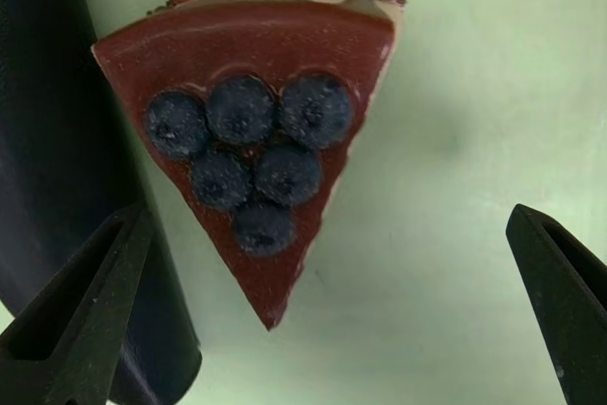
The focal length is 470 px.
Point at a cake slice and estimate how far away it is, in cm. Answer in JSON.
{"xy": [243, 70], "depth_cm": 10.1}
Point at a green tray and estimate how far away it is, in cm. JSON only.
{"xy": [394, 394], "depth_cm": 20.3}
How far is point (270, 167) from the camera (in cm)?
10.8
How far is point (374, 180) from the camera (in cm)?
15.9
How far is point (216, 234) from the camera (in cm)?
12.4
